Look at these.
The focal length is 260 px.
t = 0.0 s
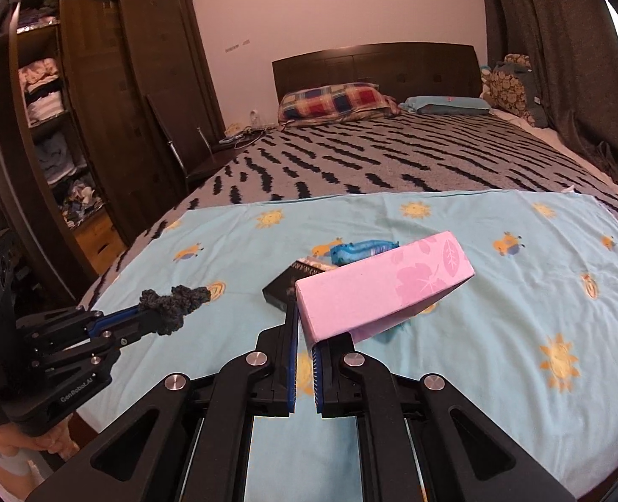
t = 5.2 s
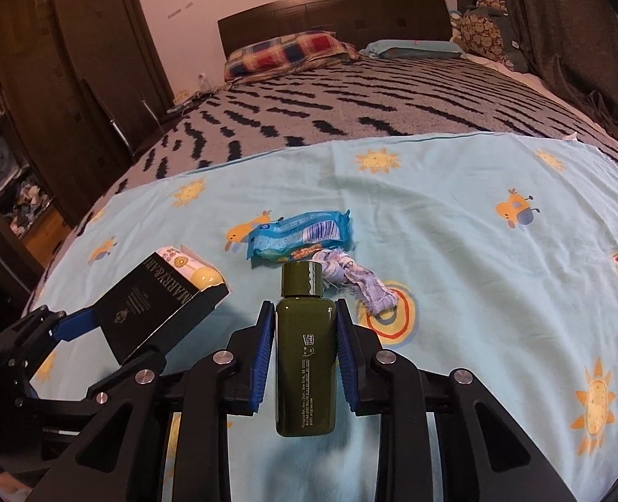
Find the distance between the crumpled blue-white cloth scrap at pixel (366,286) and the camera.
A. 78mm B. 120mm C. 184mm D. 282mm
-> C
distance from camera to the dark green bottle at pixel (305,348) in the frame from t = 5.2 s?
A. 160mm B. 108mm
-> B
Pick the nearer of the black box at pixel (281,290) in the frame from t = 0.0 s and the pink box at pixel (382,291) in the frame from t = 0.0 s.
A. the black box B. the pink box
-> B
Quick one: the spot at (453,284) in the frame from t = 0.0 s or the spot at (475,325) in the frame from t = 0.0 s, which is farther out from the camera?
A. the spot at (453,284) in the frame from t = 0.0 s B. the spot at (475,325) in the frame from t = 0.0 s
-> B
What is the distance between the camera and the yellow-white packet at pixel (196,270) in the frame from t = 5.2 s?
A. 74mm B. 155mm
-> B
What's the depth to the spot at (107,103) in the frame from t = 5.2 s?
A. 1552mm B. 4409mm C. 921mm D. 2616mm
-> C
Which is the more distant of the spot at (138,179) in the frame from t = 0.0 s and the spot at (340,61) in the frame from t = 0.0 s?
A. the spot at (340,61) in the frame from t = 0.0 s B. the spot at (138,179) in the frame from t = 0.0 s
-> A
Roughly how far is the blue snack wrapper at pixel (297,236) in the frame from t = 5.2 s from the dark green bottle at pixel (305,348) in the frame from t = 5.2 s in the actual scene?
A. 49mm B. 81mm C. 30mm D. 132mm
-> D
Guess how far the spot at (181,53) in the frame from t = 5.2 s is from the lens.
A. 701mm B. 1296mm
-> B
